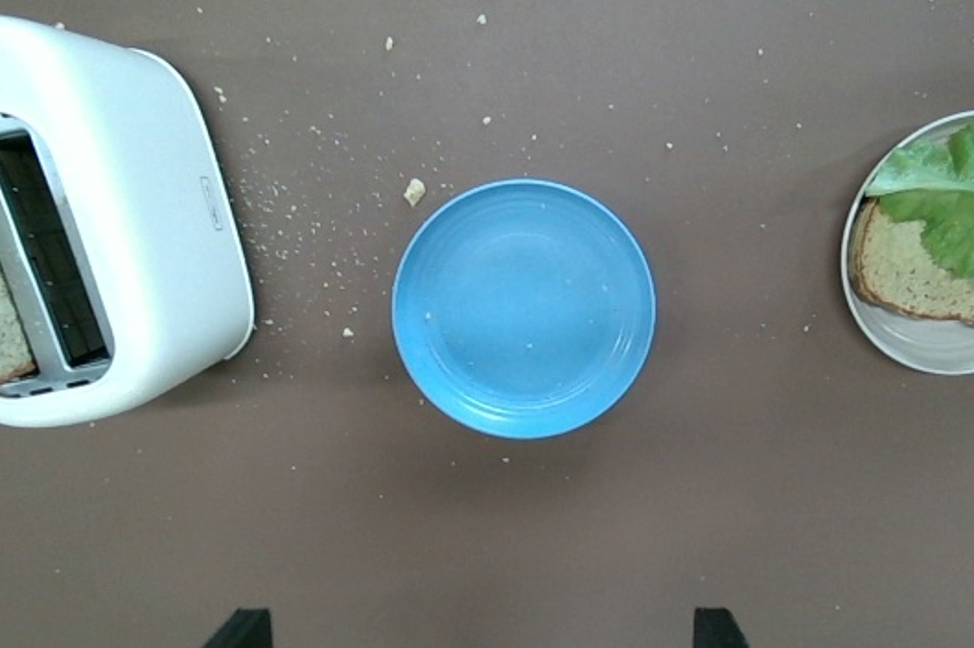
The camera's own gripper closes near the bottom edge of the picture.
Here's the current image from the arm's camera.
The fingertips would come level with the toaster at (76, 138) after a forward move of 22.2 centimeters.
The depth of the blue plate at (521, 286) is 54.9 centimeters.
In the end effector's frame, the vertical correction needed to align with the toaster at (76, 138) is 15.7 centimeters up.
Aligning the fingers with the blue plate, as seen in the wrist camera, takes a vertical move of 8.0 centimeters up.
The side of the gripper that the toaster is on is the left.
